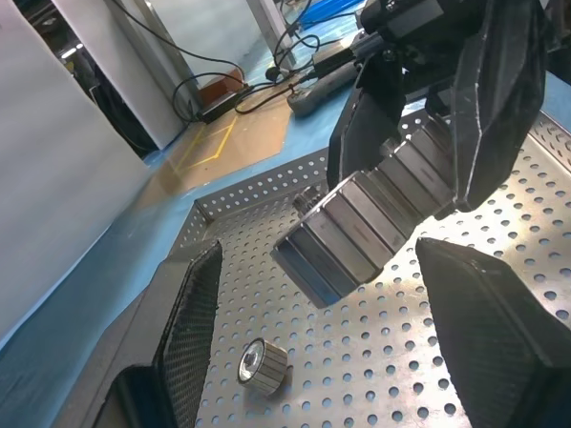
[request] Please identify which of the point at (284, 32) and the point at (549, 307) is nearest the camera.
A: the point at (284, 32)
B: the point at (549, 307)
[reply] B
[request] Need the farther of the point at (415, 342) and the point at (438, 281) from the camera.
A: the point at (438, 281)
B: the point at (415, 342)
[reply] B
[request] Need depth of the point at (297, 415) from the camera.
A: 24 cm
B: 50 cm
[reply] A
[request] What's the camera depth reading for the point at (192, 377)?
A: 7 cm
B: 3 cm
[reply] A
[request] Can you measure the point at (192, 377) to the point at (297, 415)?
A: 19 cm
B: 121 cm
C: 65 cm
D: 35 cm
[reply] A
